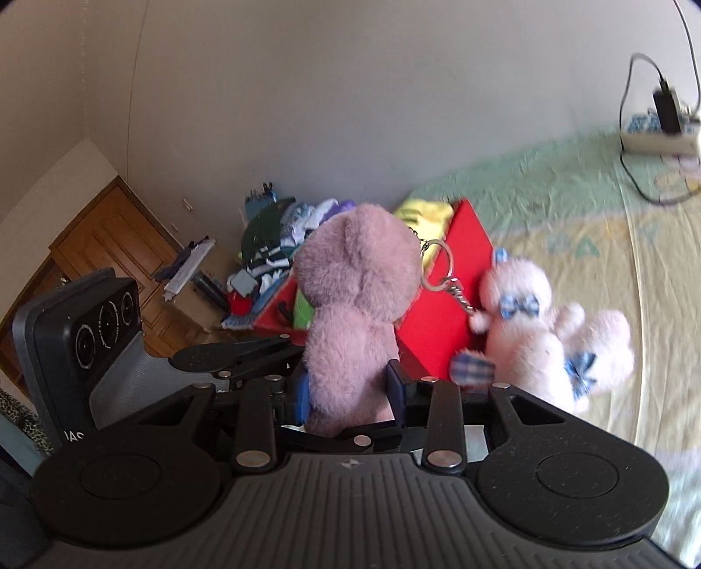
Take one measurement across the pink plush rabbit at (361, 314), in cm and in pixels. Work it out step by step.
Actual size ~ 8.9 cm
Edge pixels: (354, 210), (369, 423)
Size in the image = sqrt((369 - 354)**2 + (423 - 210)**2) = 214 px
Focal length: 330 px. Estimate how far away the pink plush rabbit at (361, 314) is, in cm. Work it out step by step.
Depth = focal length * actual size / size in the image = 330 * 8.9 / 214 = 13.7 cm
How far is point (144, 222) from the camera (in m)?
2.385
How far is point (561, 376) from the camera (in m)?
0.198
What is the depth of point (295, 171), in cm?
108.4
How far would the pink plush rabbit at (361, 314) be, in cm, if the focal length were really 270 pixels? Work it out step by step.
Depth = focal length * actual size / size in the image = 270 * 8.9 / 214 = 11.2 cm
